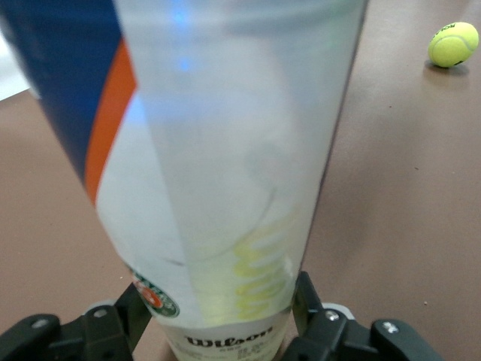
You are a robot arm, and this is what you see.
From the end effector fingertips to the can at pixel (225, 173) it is 11 cm.
